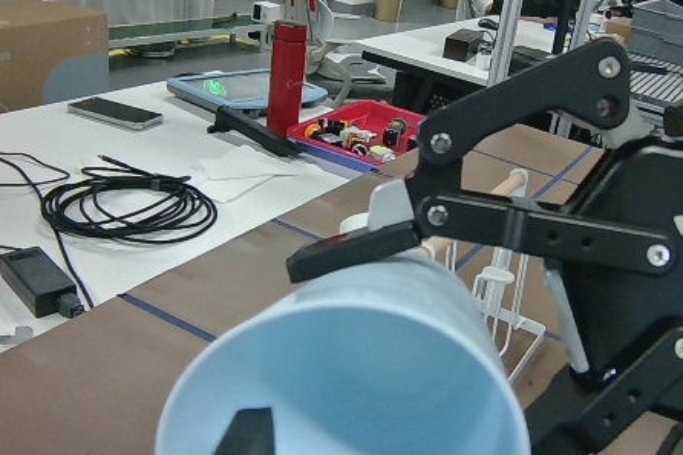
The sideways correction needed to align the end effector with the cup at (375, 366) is 0.031 m to the left.
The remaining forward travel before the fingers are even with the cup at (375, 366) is 0.070 m.
